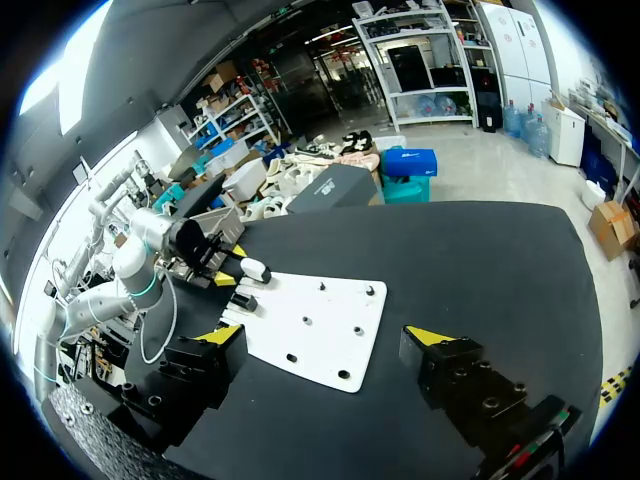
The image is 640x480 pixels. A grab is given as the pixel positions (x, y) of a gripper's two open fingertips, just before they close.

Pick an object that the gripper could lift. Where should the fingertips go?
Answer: [[244, 317], [268, 296]]

